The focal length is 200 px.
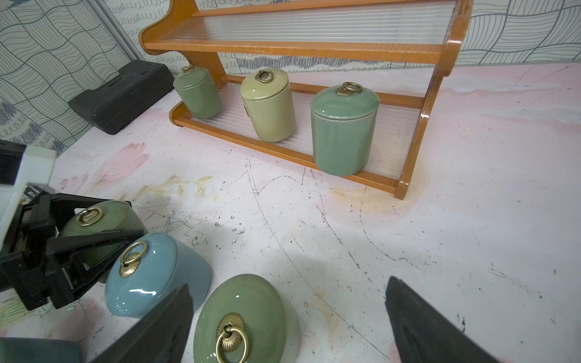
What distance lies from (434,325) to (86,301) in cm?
40.8

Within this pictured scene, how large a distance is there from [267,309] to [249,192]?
0.194 metres

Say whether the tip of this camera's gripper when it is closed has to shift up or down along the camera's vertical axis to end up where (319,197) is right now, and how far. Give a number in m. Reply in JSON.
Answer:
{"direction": "up", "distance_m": 0.023}

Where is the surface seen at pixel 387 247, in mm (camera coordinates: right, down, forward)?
(118, 78, 240)

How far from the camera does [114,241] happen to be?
9.21 inches

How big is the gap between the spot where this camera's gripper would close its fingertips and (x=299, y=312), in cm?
15.4

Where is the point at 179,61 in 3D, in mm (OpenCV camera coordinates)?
(-344, -345, 648)

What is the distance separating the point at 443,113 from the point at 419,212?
0.190 metres

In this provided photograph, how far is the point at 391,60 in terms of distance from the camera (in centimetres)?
18.8

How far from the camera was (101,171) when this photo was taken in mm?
452

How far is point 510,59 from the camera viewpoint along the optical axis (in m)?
0.392

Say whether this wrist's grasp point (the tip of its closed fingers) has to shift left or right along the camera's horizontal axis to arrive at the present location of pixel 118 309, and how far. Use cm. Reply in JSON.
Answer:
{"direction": "left", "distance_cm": 15.4}

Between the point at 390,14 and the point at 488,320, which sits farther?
the point at 390,14

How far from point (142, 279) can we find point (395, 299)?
0.688ft

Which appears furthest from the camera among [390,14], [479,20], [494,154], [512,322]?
[479,20]

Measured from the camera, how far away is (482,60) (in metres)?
0.407

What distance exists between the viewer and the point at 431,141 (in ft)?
1.028

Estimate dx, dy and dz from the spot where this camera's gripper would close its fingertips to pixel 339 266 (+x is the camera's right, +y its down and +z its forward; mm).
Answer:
(61, 47, 144)

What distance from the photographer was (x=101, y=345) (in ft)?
0.802

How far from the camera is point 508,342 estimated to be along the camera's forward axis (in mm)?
177

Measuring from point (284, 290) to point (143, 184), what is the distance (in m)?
0.339

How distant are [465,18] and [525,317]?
24.6 cm

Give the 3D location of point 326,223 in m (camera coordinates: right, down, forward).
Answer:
(0.052, 0.057, 0.273)

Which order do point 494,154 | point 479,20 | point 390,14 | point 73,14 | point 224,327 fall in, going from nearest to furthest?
point 224,327, point 390,14, point 494,154, point 479,20, point 73,14

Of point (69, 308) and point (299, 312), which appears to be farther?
point (69, 308)

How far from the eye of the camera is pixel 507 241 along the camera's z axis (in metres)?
0.219
